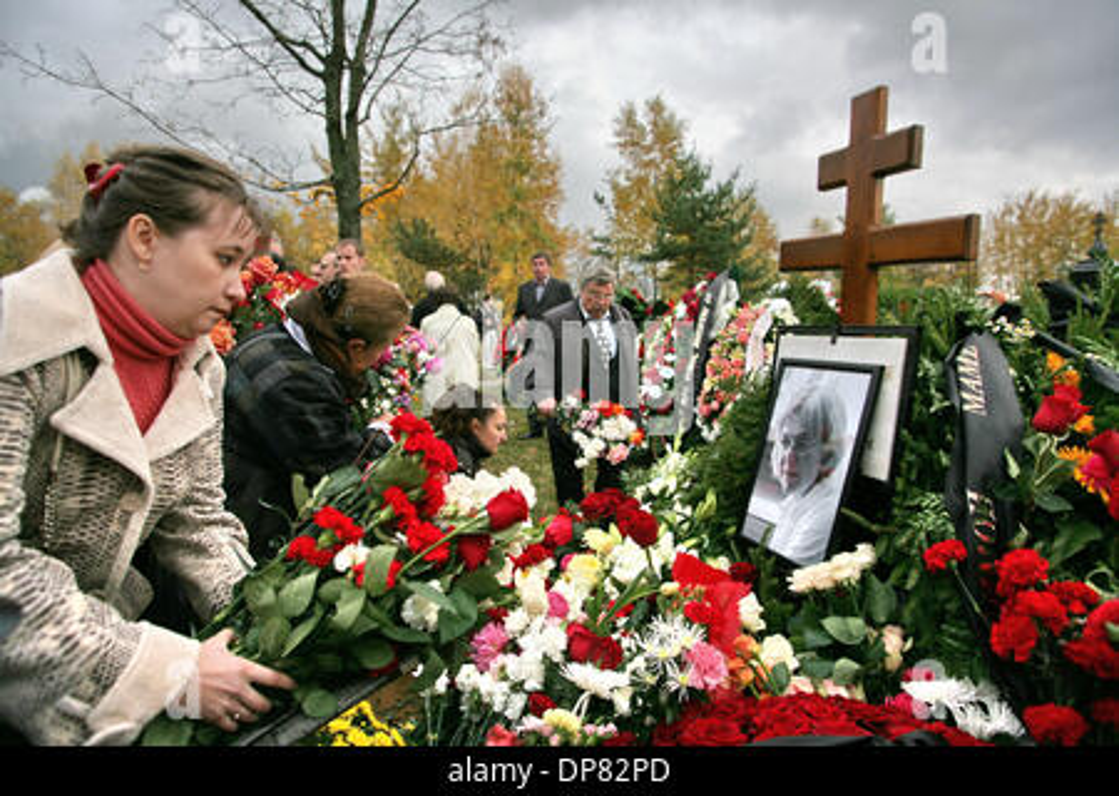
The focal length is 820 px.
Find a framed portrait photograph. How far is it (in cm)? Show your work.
Location: (809, 456)
Opposite edges: (782, 555), (836, 364)
Size in the image = √((836 − 782)² + (555 − 364)²) = 198 px
Actual size ≈ 36.9 cm
Distance from the camera = focal length × actual size ÷ size in the image = 820 × 36.9 ÷ 198 = 152.8 cm
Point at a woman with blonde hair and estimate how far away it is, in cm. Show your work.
Location: (304, 399)
Opposite edges: (252, 550), (364, 274)
Size in the image = √((364 − 252)² + (550 − 274)²) = 298 px
Actual size ≈ 71.4 cm
Distance from the camera = focal length × actual size ÷ size in the image = 820 × 71.4 ÷ 298 = 196.5 cm
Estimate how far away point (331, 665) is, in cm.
110.2
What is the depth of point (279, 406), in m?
1.918
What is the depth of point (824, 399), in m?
1.538
